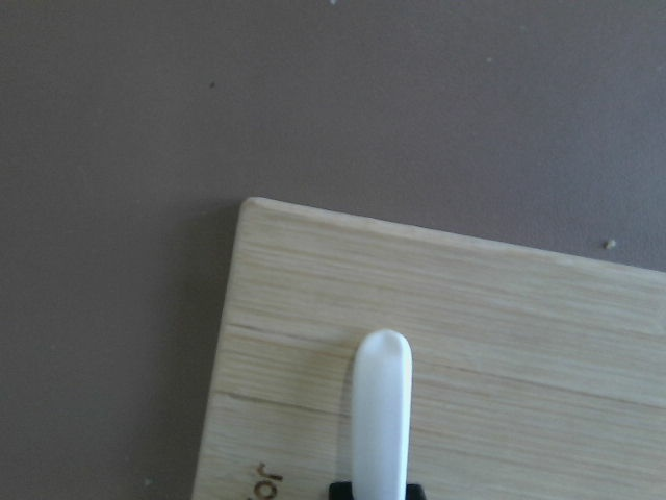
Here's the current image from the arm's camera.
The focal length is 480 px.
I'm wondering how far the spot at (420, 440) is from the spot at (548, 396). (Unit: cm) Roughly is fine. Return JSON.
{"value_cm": 4}
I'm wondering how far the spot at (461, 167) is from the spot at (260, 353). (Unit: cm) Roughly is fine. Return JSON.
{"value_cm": 9}
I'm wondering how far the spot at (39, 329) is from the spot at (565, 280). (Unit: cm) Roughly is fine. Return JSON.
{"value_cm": 18}
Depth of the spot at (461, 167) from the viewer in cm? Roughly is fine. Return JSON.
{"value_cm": 17}
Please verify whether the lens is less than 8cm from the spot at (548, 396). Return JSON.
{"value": false}
